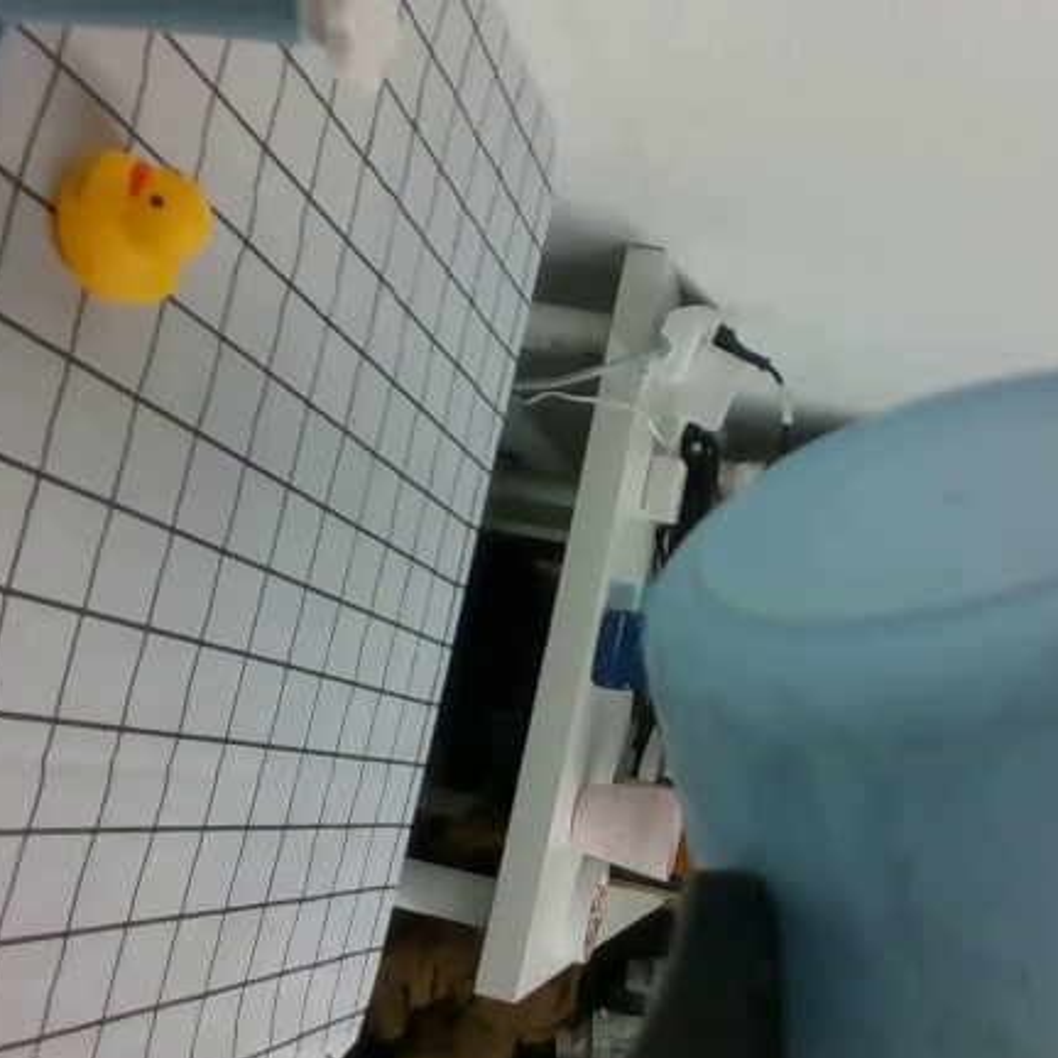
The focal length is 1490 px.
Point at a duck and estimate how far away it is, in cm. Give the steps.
Pixel: (131, 221)
Edge pixels: (102, 300), (151, 161)
Size in pixels = √((151 - 102)² + (300 - 161)²) = 147 px
Actual size ≈ 4.7 cm
Depth = focal length · actual size / size in pixels = 1490 · 4.7 / 147 = 47.6 cm
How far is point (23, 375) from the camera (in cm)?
45.1
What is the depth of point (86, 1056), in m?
0.551
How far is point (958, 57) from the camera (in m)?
0.805
